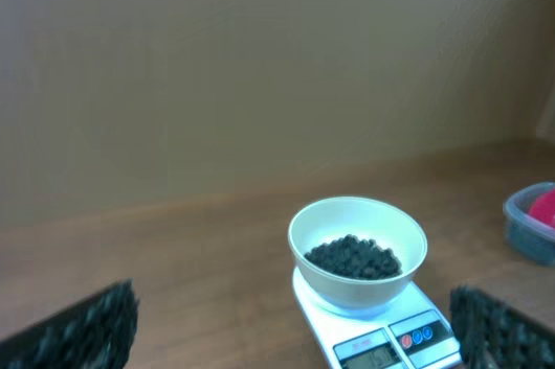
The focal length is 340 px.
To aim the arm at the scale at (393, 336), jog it 10.2 centimeters right and 25.4 centimeters down.
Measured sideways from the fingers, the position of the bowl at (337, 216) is 4.9 centimeters right.
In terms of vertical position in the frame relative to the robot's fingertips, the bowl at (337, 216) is further up.
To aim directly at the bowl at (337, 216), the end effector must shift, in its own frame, down.
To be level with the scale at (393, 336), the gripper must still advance 19.7 centimeters.
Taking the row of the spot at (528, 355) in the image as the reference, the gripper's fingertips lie above it.
